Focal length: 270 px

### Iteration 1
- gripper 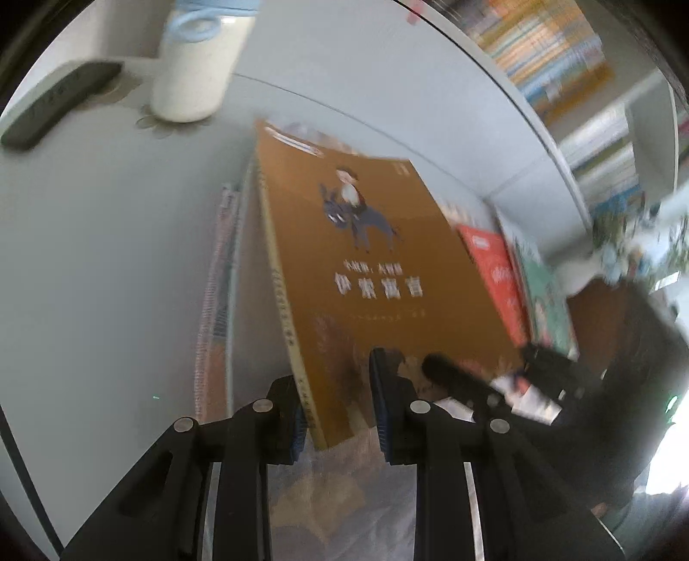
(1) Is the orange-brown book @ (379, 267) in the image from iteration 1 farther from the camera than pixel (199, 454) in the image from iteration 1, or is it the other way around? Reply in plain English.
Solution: Of the orange-brown book @ (379, 267) in the image from iteration 1 and pixel (199, 454) in the image from iteration 1, the one farther from the camera is the orange-brown book @ (379, 267) in the image from iteration 1.

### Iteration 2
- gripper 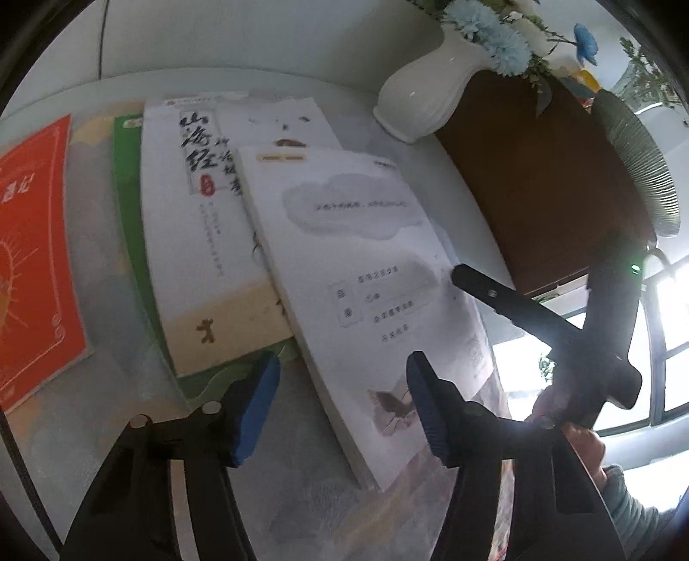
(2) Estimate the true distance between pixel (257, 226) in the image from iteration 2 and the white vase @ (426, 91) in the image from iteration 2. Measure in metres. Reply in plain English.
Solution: The real-world distance between pixel (257, 226) in the image from iteration 2 and the white vase @ (426, 91) in the image from iteration 2 is approximately 0.264 m.
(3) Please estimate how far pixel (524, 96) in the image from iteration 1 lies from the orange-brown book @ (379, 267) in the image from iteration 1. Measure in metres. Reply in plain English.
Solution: Taking depth into account, pixel (524, 96) in the image from iteration 1 and the orange-brown book @ (379, 267) in the image from iteration 1 are 0.411 m apart.
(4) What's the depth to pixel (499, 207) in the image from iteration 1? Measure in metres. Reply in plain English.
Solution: The camera is separated from pixel (499, 207) in the image from iteration 1 by 0.458 m.
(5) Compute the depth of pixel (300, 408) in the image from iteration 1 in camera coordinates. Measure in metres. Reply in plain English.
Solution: The camera is separated from pixel (300, 408) in the image from iteration 1 by 0.088 m.
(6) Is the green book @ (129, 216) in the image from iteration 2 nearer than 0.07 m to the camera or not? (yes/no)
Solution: No.
